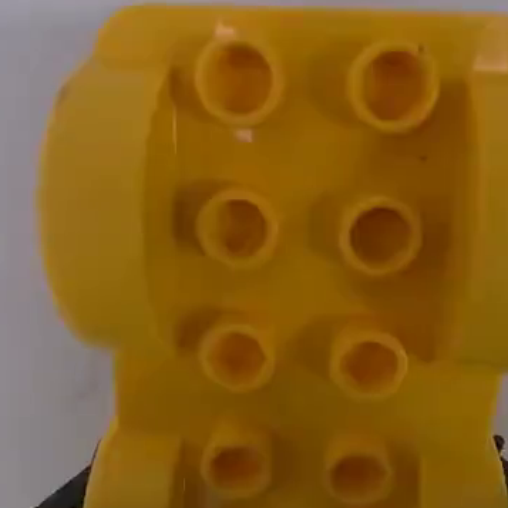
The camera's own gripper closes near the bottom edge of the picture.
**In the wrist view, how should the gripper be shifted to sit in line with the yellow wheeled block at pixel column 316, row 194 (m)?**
right by 0.002 m, up by 0.053 m

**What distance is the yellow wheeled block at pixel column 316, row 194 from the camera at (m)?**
0.066 m

